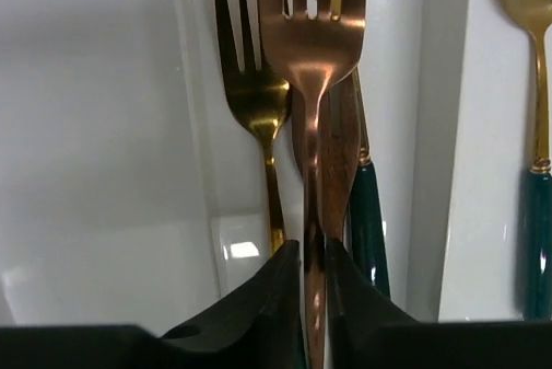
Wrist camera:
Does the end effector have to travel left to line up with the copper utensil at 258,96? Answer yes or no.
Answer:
yes
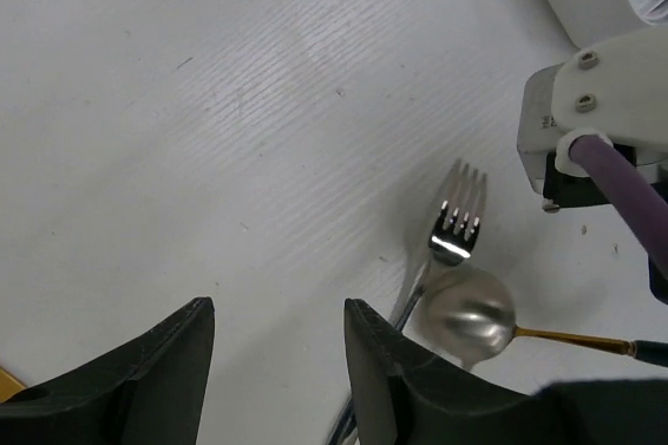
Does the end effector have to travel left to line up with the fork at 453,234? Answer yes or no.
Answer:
no
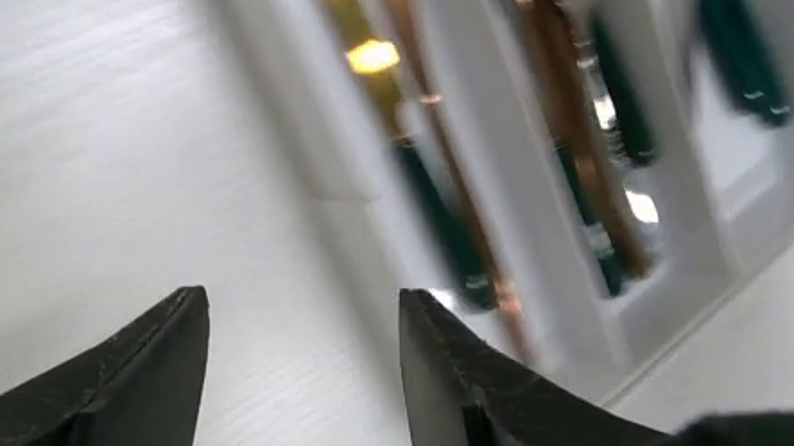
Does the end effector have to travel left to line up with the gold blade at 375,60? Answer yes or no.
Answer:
no
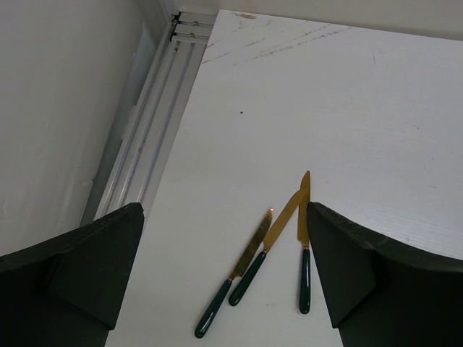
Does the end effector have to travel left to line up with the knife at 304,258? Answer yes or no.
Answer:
no
